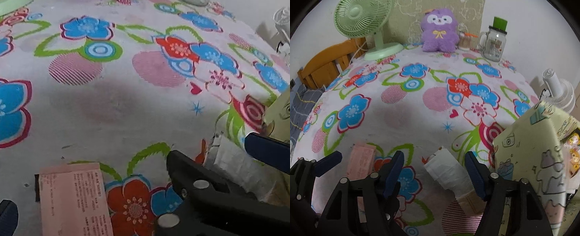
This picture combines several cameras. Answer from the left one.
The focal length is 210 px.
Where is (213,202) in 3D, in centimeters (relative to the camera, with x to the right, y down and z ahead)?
(2.7, 3.0, 7.2)

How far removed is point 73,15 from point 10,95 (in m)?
0.194

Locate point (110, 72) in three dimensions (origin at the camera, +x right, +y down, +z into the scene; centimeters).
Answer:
(-3.3, -4.5, 20.2)

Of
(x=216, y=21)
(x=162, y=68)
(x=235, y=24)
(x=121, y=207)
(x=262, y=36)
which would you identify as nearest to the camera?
(x=121, y=207)

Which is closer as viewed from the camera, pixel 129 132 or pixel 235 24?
pixel 129 132

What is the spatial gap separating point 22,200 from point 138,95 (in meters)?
0.126

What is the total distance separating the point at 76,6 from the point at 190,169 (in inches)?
13.50

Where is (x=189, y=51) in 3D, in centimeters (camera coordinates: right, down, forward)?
(6.1, -8.7, 26.4)

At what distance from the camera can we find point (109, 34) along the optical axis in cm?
25.6

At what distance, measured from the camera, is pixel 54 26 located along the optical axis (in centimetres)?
25.9

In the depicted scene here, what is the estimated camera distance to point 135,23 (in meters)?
0.294

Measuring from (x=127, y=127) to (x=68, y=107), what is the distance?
52 mm

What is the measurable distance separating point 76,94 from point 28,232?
4.64 inches

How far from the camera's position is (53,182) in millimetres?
111

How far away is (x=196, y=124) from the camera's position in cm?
17.9

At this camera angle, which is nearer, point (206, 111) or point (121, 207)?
point (121, 207)

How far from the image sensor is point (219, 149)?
13.7 cm

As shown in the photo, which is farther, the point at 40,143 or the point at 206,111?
the point at 206,111

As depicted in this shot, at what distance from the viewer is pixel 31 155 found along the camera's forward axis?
0.128 metres

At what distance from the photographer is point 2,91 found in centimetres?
16.2

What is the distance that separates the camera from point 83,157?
13.7 cm

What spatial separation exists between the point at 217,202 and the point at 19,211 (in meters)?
0.110

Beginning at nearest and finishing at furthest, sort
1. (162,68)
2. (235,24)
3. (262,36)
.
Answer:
1. (162,68)
2. (235,24)
3. (262,36)
